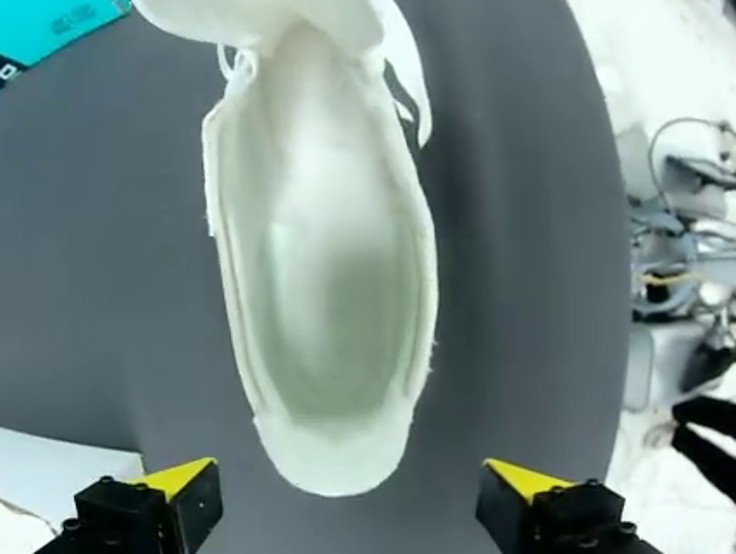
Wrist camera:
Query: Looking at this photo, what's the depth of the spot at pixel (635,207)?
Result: ~798 mm
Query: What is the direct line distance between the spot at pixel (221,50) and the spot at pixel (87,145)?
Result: ~119 mm
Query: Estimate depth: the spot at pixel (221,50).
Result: ~204 mm
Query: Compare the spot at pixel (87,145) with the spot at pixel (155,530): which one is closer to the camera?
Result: the spot at pixel (155,530)
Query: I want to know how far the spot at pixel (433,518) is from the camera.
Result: ~211 mm
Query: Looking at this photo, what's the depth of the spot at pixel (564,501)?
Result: ~63 mm
